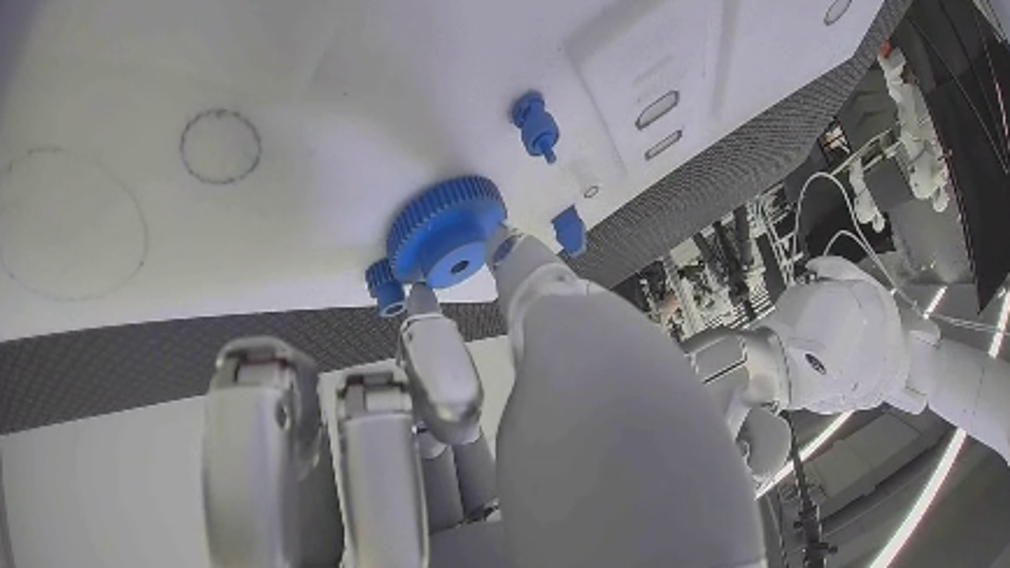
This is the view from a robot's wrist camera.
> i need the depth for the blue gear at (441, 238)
13.7 centimeters
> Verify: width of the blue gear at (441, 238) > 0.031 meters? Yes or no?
yes
